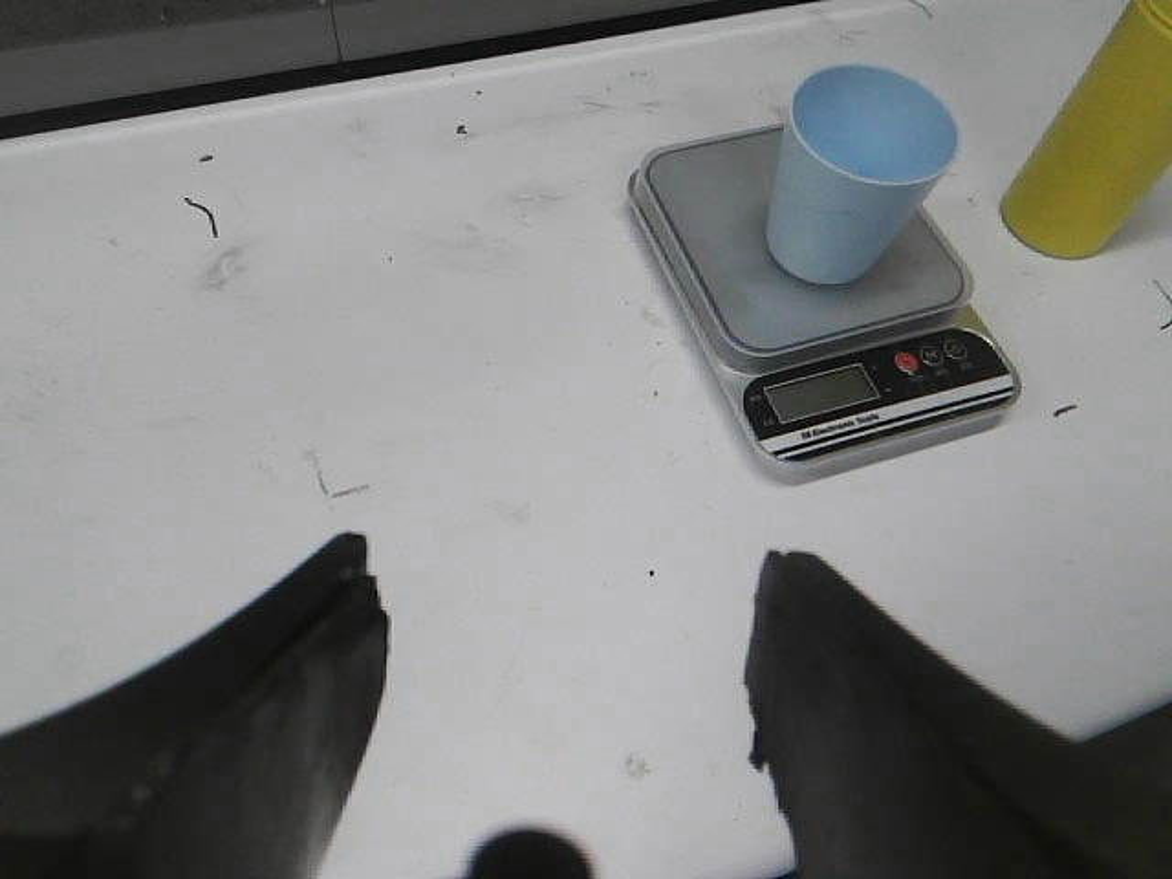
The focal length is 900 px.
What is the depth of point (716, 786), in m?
0.357
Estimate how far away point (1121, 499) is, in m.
0.443
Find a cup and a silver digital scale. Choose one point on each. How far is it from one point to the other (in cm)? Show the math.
Cup: pixel (868, 138), depth ~ 43.6 cm
Silver digital scale: pixel (876, 367), depth ~ 44.7 cm
Offset across the image ~ 11.0 cm
Depth offset = 44.7 - 43.6 = 1.1 cm
Straight-line distance = sqrt(offset across the image**2 + depth offset**2) = sqrt(11.0**2 + 1.1**2) = 11.1 cm
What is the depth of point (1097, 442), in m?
0.460
